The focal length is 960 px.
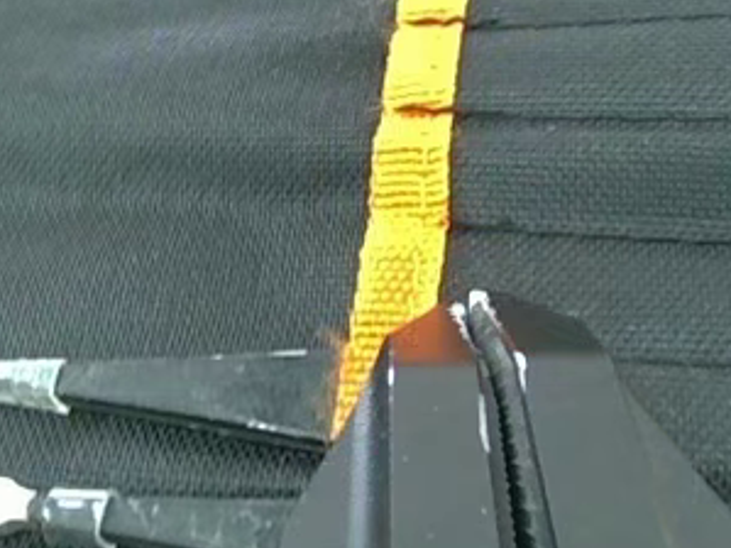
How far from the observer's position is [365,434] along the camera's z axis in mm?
74

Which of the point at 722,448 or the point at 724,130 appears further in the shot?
the point at 724,130

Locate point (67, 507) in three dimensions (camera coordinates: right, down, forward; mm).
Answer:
(-34, 26, 109)

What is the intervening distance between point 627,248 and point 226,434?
53 mm

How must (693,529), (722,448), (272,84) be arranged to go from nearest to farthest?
1. (693,529)
2. (722,448)
3. (272,84)

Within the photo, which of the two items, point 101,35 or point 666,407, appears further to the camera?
point 101,35

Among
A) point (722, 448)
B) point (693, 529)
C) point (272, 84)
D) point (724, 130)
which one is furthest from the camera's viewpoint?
point (272, 84)

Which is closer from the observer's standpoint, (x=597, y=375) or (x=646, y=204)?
(x=597, y=375)

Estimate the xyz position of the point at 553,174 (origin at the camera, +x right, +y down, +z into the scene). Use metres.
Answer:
(0.024, -0.013, 0.123)

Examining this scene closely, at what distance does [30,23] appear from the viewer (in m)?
0.160

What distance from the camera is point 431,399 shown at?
7.4cm

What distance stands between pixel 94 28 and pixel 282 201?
5.2 cm

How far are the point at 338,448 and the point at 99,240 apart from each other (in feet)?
0.230

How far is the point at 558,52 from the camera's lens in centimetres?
13.3

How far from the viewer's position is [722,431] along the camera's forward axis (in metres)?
0.101

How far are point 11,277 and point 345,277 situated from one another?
47 mm

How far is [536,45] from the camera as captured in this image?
0.443 ft

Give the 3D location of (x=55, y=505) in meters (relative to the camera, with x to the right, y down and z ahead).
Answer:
(-0.035, 0.026, 0.109)

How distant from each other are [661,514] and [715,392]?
0.043 m

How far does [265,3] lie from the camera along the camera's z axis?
15.2cm

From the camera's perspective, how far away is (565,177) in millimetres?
123

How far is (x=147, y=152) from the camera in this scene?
139mm

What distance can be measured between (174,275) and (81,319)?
0.044 ft
